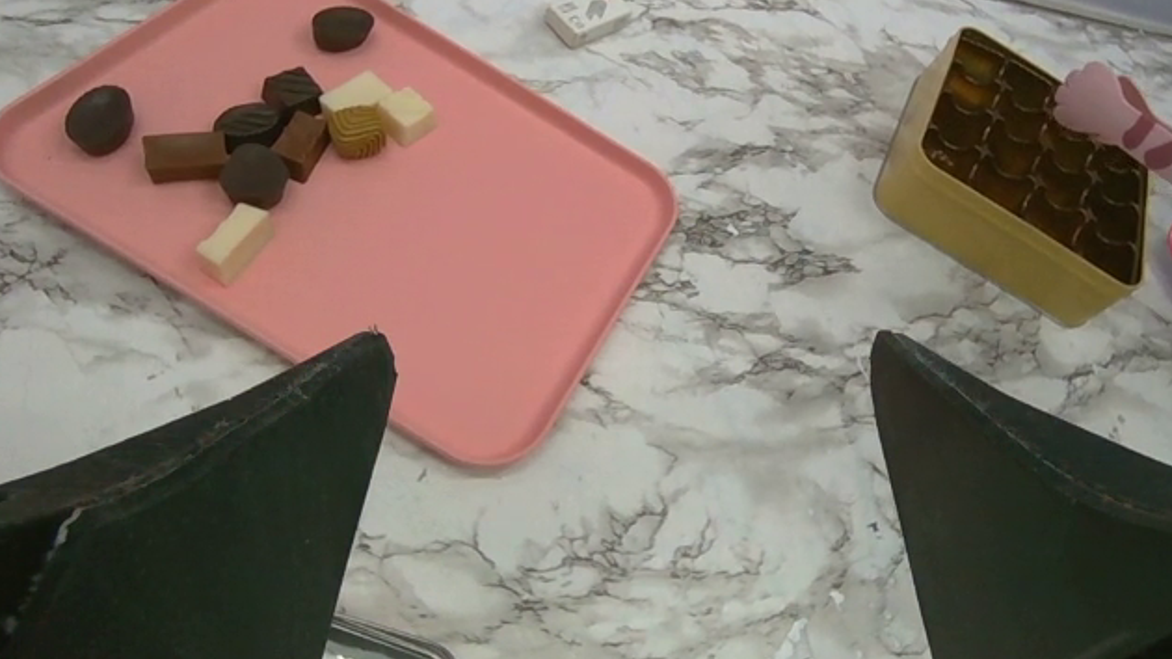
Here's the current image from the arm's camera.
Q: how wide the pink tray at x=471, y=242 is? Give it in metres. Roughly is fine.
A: 0.31 m or so.
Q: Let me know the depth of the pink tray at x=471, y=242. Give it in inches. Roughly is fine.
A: Maybe 18 in.
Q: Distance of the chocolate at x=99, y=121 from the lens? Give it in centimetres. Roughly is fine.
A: Somewhere near 39 cm.
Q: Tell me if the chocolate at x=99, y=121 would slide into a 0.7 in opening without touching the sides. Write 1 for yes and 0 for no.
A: 0
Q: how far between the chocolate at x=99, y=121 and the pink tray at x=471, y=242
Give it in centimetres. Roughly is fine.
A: I'd say 19 cm.
